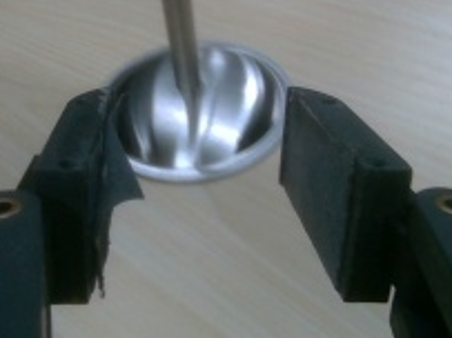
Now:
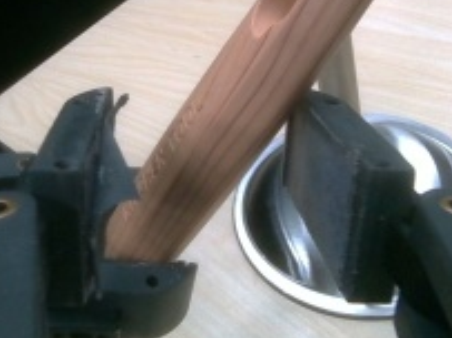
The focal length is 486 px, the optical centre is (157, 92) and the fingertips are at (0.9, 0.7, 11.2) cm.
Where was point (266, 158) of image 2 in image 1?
[129, 72]
